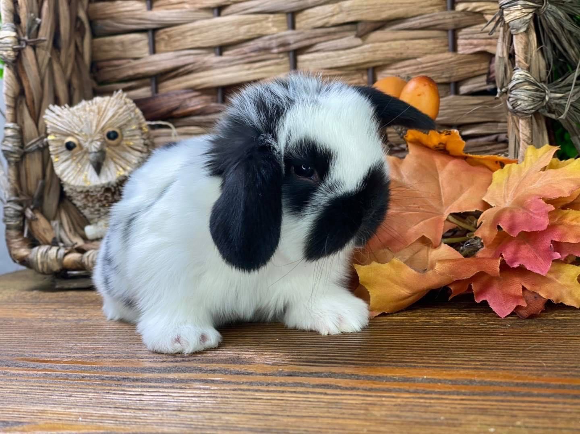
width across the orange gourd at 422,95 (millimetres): 27
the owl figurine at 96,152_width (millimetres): 67
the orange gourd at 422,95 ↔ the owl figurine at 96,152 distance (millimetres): 222
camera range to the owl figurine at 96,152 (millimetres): 560
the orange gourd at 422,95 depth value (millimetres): 505
